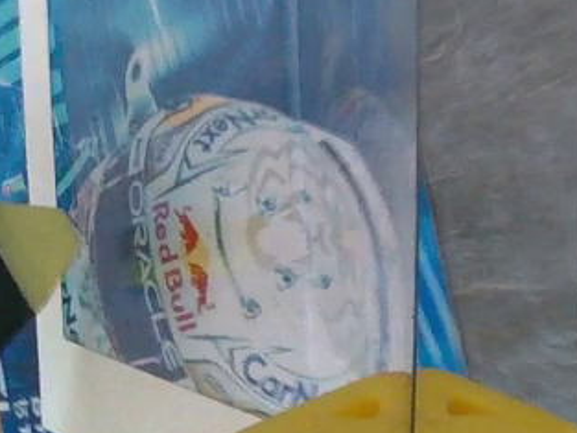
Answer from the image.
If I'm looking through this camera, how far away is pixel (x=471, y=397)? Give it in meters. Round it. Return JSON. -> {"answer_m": 0.08}
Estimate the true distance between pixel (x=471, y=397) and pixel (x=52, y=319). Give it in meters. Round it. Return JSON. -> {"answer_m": 0.32}
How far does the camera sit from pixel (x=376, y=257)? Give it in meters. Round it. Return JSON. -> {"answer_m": 0.22}
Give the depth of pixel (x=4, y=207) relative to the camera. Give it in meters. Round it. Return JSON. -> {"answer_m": 0.23}
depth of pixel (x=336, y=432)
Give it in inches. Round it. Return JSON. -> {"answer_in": 3}
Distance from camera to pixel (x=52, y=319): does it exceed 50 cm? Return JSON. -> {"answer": false}
